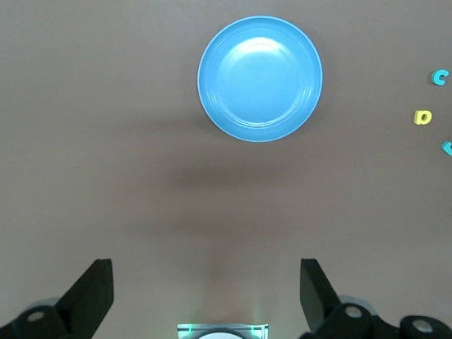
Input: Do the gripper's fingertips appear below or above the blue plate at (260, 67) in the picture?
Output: Below.
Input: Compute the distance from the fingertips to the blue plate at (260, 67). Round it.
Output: Approx. 0.40 m.
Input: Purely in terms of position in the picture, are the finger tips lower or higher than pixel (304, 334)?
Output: Higher.
